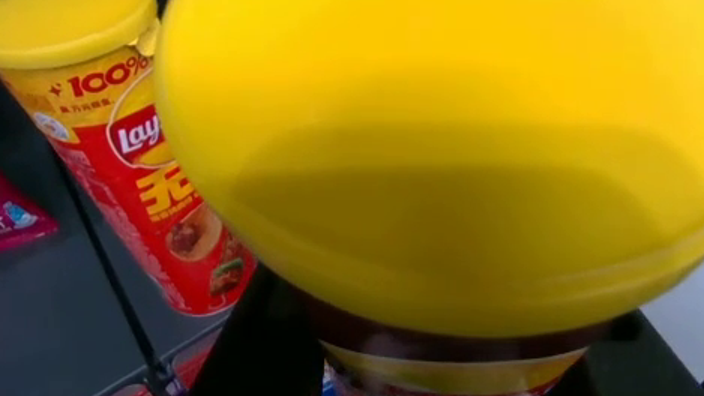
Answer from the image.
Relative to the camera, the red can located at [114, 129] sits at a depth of 8 in.
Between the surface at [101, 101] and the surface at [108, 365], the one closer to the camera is the surface at [101, 101].
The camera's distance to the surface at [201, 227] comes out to 10 in.
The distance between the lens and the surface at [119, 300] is 13 in.
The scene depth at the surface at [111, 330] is 13 in.
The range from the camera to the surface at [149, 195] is 9 in.
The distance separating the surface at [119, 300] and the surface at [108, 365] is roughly 2 in.
